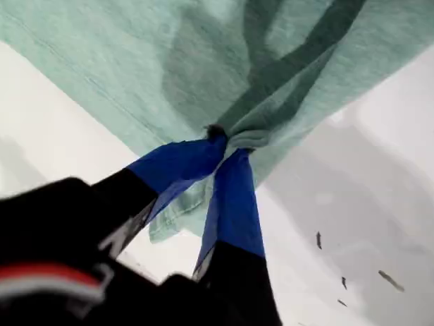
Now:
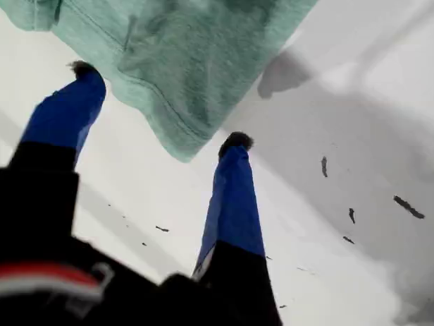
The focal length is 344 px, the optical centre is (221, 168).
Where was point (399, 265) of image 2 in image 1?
out of view
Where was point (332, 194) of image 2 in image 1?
[326, 264]
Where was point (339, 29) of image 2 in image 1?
[327, 144]
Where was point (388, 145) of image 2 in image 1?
[371, 230]
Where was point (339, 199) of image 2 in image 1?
[332, 268]
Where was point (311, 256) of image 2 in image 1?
[309, 314]
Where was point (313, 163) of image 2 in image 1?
[310, 238]
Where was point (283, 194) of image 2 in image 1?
[284, 261]
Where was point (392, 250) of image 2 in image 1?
[380, 313]
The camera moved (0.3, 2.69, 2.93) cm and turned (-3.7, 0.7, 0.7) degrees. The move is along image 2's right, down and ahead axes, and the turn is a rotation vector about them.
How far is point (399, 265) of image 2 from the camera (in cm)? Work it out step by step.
Match in image 1: out of view, so can't triangulate
Depth ≈ 17.7 cm
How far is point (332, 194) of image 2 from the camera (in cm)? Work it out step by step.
Match in image 1: (326, 264)
Lens distortion: small
Without the rotation = (326, 264) rotated by (3.7, -0.7, -0.7) degrees = (321, 239)
Parallax in y = 239 - 194 = 45 px
Pixels from centre = 239 - 168 = 71 px
Depth = (focal length × move down - pixels from centre × move ahead) / parallax = (344 × 2.69 - 71 × 2.93) / 45 = (925.36 - 208.03) / 45 = 717.33 / 45 = 15.9 cm
